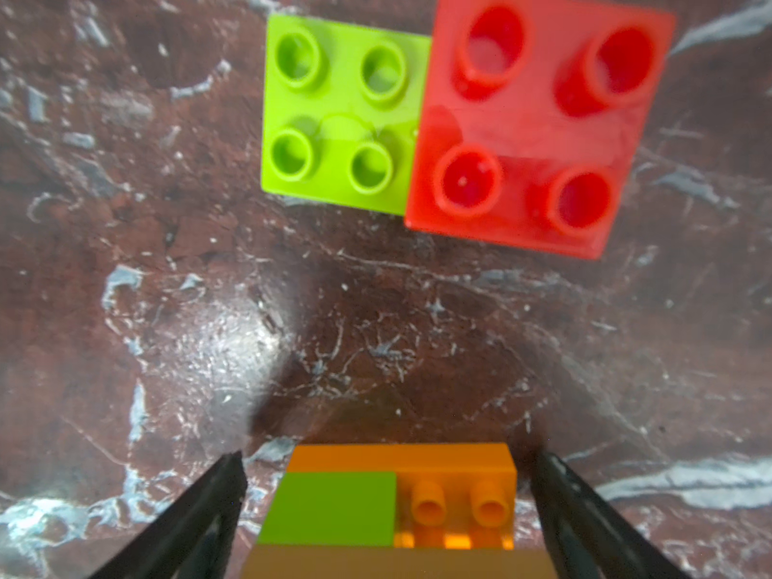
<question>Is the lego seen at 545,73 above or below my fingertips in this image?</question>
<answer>above</answer>
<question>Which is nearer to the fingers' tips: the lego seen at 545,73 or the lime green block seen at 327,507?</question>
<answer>the lime green block</answer>
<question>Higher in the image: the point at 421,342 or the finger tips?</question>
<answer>the point at 421,342</answer>
